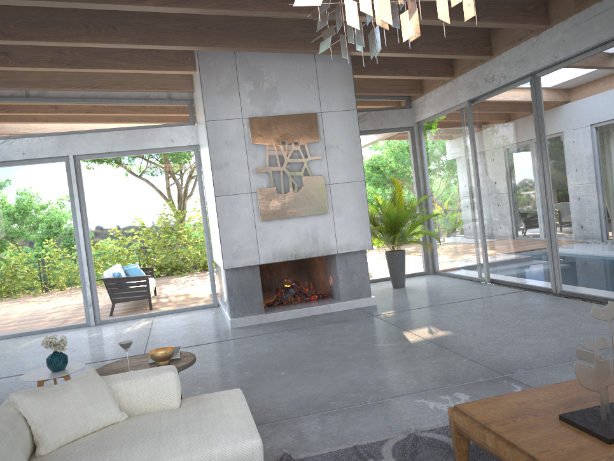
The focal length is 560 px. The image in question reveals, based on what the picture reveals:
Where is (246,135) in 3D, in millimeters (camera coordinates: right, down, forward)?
(-784, -1227, 7334)

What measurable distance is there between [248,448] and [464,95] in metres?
6.84

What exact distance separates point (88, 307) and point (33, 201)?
1846mm

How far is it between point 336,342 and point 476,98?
442cm

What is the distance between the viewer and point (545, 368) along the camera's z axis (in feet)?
13.9

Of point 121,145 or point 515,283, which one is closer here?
point 515,283

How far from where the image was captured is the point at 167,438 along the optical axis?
9.53 feet

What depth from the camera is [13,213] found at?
869 centimetres

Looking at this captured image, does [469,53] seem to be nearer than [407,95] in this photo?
Yes

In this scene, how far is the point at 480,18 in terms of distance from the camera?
6102 millimetres

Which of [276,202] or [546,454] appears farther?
[276,202]

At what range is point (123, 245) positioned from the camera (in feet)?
29.7

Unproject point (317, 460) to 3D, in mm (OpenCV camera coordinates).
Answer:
(57, 1272, 3132)

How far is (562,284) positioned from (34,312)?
7603 mm

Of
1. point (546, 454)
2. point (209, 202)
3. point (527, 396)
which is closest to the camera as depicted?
point (546, 454)

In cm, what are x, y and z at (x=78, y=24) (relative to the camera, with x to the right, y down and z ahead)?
(-254, -229, 630)

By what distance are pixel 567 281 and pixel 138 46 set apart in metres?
5.79

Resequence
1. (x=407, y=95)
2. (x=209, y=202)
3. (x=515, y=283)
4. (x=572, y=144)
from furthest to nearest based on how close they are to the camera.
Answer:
(x=407, y=95) → (x=209, y=202) → (x=515, y=283) → (x=572, y=144)

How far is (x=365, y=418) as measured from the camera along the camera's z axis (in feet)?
12.1

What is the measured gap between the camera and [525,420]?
8.17 ft

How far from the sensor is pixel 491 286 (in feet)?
26.7

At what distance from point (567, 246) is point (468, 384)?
11.2 ft

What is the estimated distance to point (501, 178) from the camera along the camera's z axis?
7.91m
